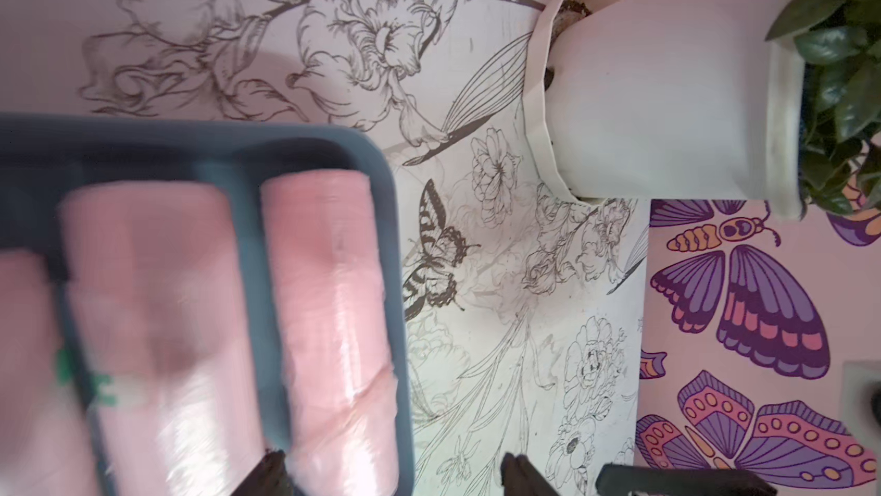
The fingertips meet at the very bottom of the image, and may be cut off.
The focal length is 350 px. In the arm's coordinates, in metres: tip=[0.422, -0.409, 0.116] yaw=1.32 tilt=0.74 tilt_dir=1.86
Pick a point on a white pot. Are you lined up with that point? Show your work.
White pot: pixel (645, 105)
Going straight down, the gripper lands at: (319, 406)
Error right in the picture ≈ 0.189 m
Error up in the picture ≈ 0.129 m
Picture right, in the arm's axes = (cos(yaw), sin(yaw)) = (cos(1.32), sin(1.32)) = (0.248, 0.969)
Picture up, in the arm's axes = (-sin(yaw), cos(yaw)) = (-0.969, 0.248)
Move = error right * picture right + error up * picture up = 0.189 * (0.248, 0.969) + 0.129 * (-0.969, 0.248) = (-0.078, 0.215) m
Goal = tip + move = (0.422, -0.409) + (-0.078, 0.215) = (0.344, -0.194) m
Distance to move = sqrt((-0.078)^2 + 0.215^2) = 0.229 m
Lined up (within 0.02 m)? 0.229 >= 0.02, so no
